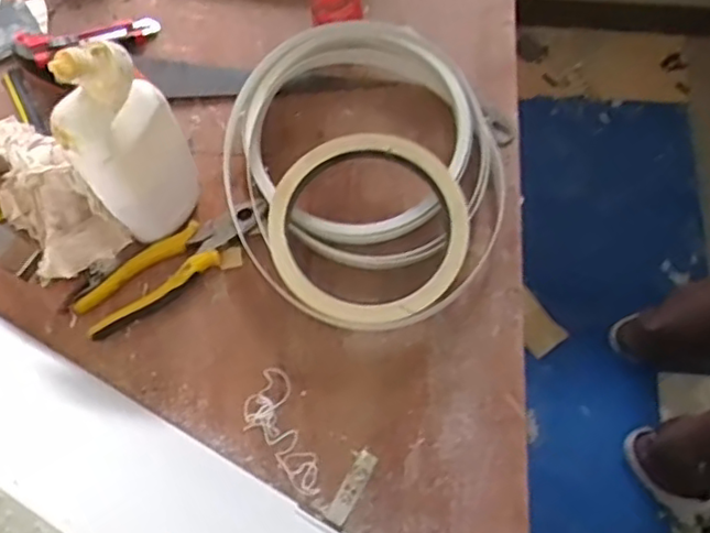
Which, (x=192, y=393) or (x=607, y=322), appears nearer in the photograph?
(x=192, y=393)

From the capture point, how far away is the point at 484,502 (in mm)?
613

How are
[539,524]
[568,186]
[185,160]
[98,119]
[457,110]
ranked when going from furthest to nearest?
[568,186] > [539,524] > [457,110] > [185,160] > [98,119]

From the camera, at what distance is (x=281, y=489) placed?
61.2 cm

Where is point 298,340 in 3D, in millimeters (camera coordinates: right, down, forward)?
(-54, 71, 660)

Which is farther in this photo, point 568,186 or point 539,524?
point 568,186

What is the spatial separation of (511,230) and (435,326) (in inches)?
4.89

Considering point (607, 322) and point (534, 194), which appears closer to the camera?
point (607, 322)

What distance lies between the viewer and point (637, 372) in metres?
1.378

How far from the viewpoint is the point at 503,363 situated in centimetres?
65.8

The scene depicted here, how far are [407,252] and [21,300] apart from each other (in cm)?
38.0

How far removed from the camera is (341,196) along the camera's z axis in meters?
0.727

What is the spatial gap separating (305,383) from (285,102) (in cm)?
29.9

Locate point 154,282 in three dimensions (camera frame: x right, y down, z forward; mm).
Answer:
(-202, 16, 683)

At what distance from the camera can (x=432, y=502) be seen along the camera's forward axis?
61.7cm

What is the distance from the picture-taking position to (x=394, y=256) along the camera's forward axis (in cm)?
67.7

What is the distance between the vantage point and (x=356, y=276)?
2.214 feet

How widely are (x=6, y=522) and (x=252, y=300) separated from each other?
406mm

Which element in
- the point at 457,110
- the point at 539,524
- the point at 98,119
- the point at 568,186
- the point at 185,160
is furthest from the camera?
the point at 568,186

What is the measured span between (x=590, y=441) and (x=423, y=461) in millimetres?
821

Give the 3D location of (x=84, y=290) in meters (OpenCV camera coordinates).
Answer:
(-0.268, 0.023, 0.669)

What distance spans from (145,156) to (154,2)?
0.338 metres

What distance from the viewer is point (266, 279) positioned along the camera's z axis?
2.175 feet
